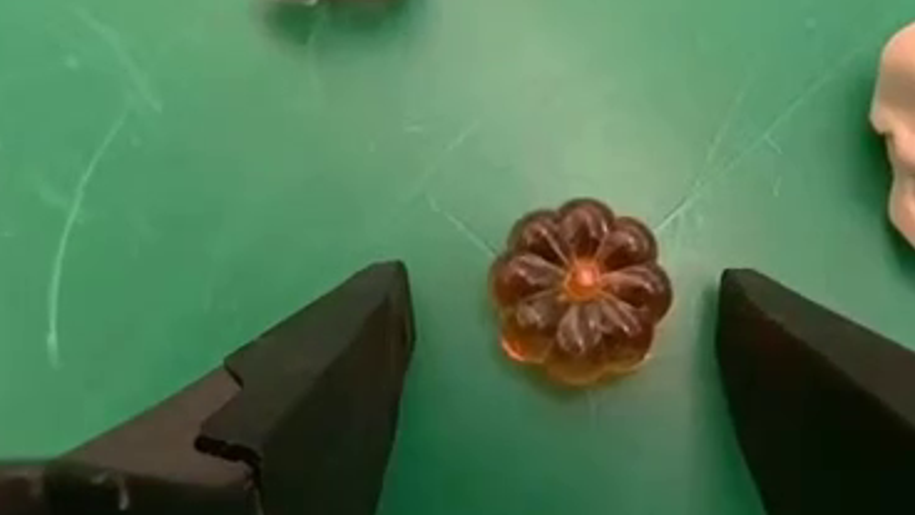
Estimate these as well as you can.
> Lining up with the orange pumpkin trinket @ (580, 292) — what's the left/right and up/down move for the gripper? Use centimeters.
right: 0.1 centimeters / up: 0.2 centimeters
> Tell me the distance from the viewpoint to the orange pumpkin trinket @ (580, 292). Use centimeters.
10.8 centimeters
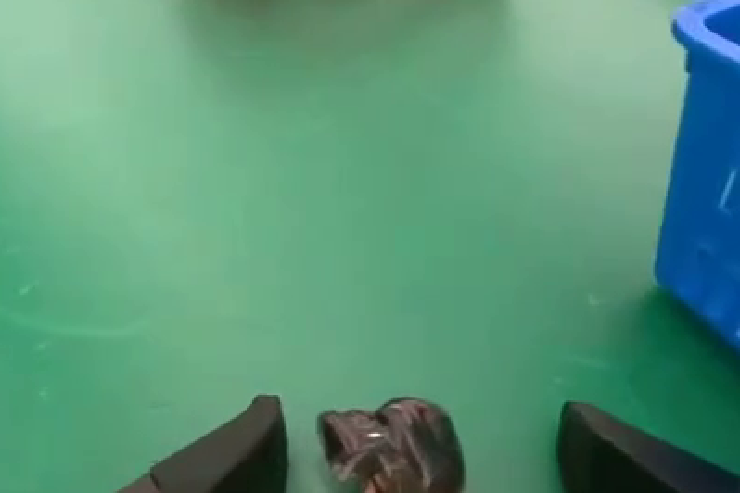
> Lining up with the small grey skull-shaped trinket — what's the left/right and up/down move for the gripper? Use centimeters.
left: 0.7 centimeters / down: 0.0 centimeters
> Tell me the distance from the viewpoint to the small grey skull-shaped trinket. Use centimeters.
9.8 centimeters
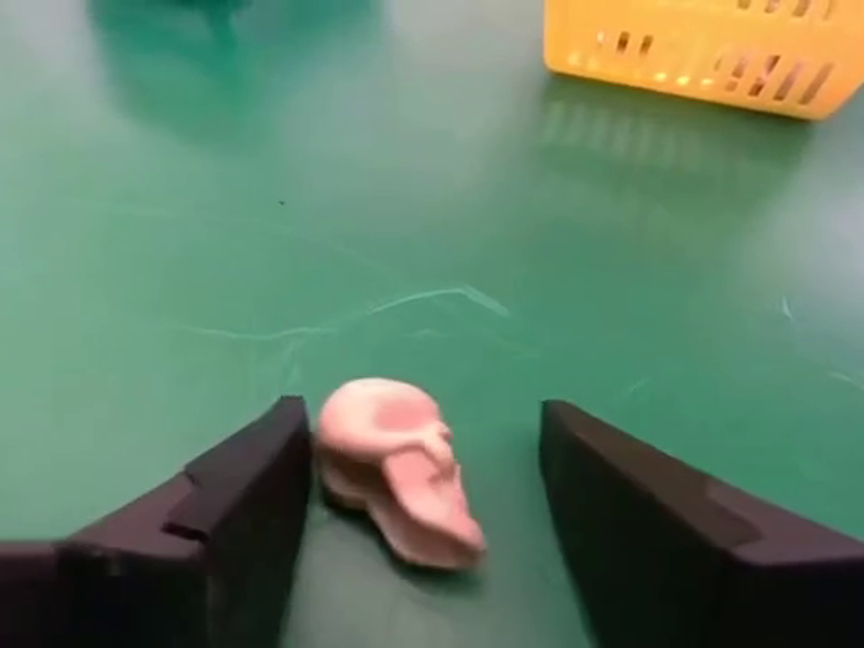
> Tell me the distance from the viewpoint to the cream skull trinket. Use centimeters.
8.9 centimeters
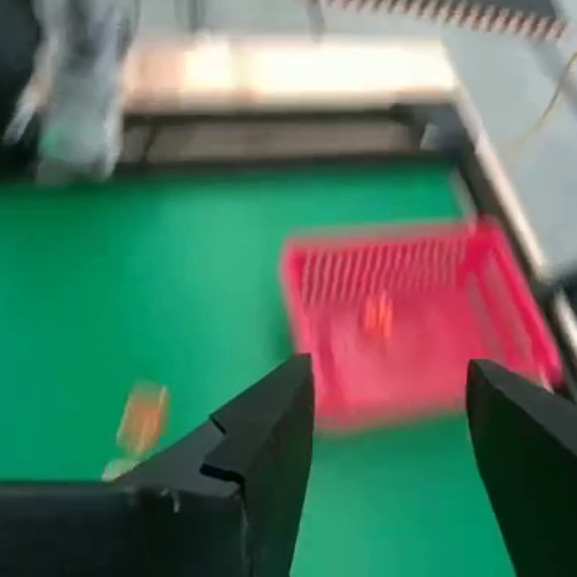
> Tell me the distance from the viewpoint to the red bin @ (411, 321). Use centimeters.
37.6 centimeters
